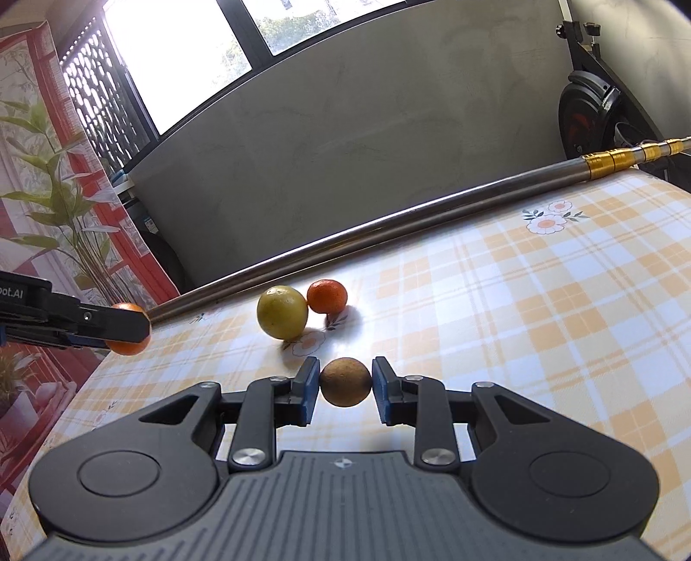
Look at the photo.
Question: Please determine how far apart the spot at [372, 207] and the spot at [456, 225] are. Answer in centimeters. No need to be exact. Format: JSON
Answer: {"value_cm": 108}

Question: How much distance lies between the spot at [82, 256] and the spot at [546, 138], point to point, in centimeters? No need to be exact. Format: JSON
Answer: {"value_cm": 174}

Question: Range to the spot at [546, 138], in centimeters? No need to be exact. Format: JSON
Answer: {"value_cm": 104}

Question: Need depth of the spot at [372, 207] from the camera. Answer in centimeters. No need to be exact. Format: JSON
Answer: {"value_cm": 137}

Question: Do you think the spot at [407, 146] or the spot at [82, 256] is closer to the camera? Format: JSON
Answer: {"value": "spot at [82, 256]"}

Question: For this image, determine the depth of the spot at [152, 337]. Answer in centimeters. No need to be exact. Format: JSON
Answer: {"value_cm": 47}

Question: Work out how far the spot at [417, 106] is from the camera's viewpoint. Answer in centimeters. No need to be exact. Format: JSON
Answer: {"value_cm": 111}

